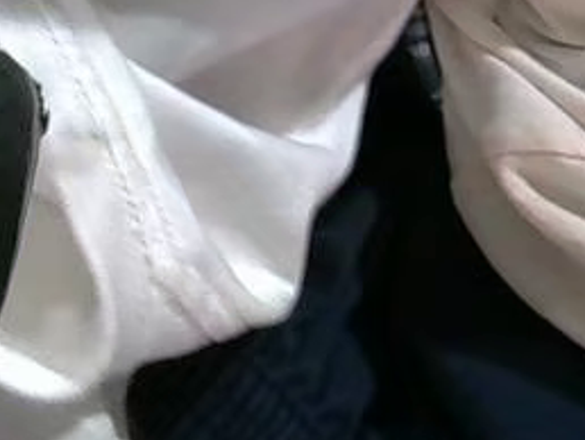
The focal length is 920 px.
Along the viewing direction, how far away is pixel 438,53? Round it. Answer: 22 cm from the camera.
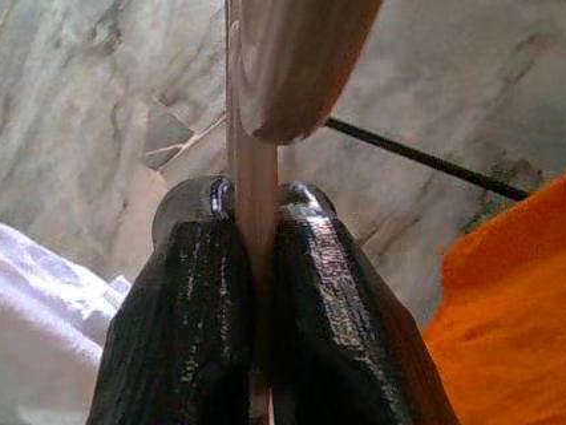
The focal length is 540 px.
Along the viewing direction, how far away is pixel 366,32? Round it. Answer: 6 cm from the camera.
